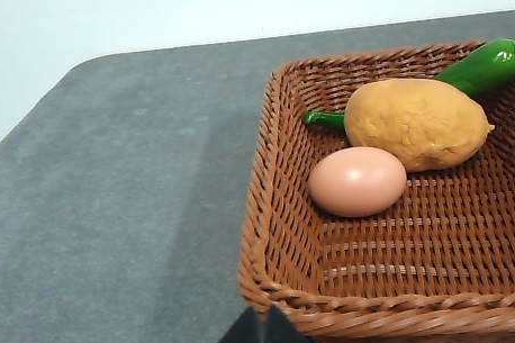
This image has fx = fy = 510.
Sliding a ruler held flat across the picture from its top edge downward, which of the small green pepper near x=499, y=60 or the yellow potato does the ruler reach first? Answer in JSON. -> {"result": "the small green pepper"}
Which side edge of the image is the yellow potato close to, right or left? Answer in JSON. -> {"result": "right"}
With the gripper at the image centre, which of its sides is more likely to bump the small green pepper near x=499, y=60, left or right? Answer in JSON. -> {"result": "right"}
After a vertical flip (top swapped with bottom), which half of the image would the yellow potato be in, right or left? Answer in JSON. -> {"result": "right"}
